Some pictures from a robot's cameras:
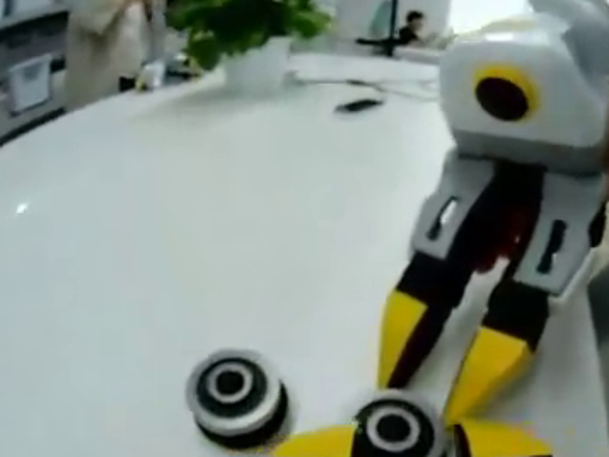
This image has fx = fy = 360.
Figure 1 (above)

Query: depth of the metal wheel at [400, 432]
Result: about 11.7 cm
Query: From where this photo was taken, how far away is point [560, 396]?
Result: about 13.2 cm
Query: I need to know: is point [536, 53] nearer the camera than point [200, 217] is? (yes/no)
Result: yes
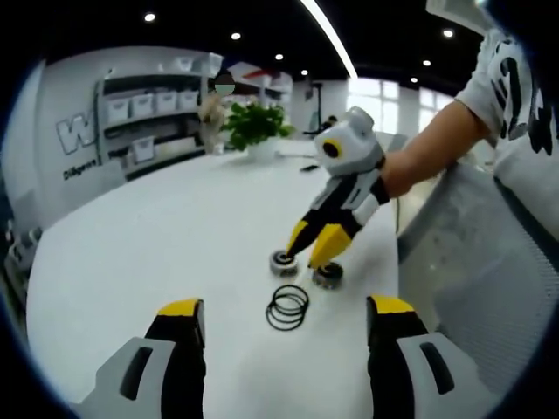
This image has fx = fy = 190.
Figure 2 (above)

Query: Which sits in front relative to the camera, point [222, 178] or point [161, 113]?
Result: point [222, 178]
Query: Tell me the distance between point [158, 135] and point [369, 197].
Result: about 288.1 cm
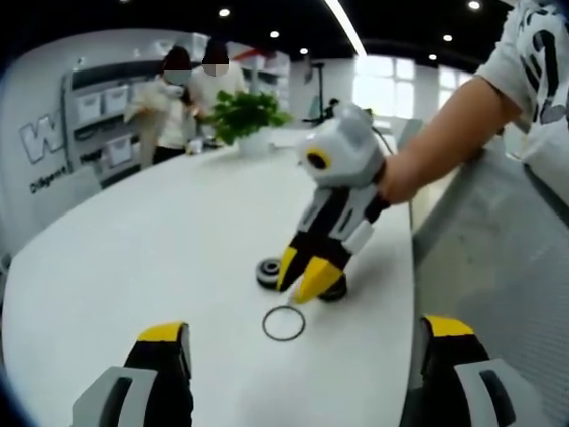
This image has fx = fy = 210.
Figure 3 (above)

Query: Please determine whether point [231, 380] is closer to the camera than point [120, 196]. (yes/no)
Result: yes
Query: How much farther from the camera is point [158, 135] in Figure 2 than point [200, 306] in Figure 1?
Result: 184.4 cm
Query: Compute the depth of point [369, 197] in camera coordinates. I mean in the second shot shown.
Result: about 18.3 cm
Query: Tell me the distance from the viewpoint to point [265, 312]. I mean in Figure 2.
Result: about 19.6 cm
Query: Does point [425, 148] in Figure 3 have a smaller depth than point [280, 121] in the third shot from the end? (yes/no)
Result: yes
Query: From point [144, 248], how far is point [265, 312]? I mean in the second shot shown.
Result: about 27.5 cm
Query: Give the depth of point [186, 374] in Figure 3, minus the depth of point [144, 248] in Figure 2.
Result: -22.1 cm
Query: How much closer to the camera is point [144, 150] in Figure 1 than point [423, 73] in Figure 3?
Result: 282.5 cm
